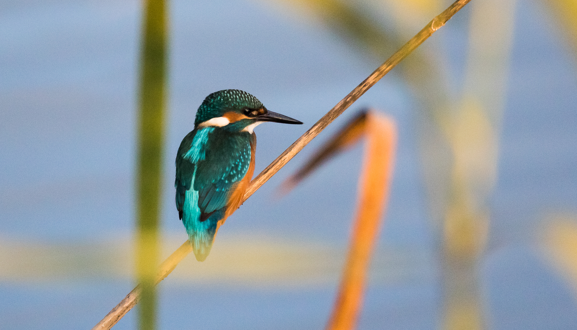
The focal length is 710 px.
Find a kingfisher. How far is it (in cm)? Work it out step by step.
Pixel: (218, 162)
Edge pixels: (195, 256), (242, 90)
Span in pixels = sqrt((242 - 195)^2 + (256 - 90)^2) = 173 px
Real span: about 11.5 cm
Depth = focal length * real span / span in pixels = 710 * 11.5 / 173 = 47.2 cm
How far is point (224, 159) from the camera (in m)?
0.474
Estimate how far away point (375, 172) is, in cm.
34.1
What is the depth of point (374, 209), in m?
0.332
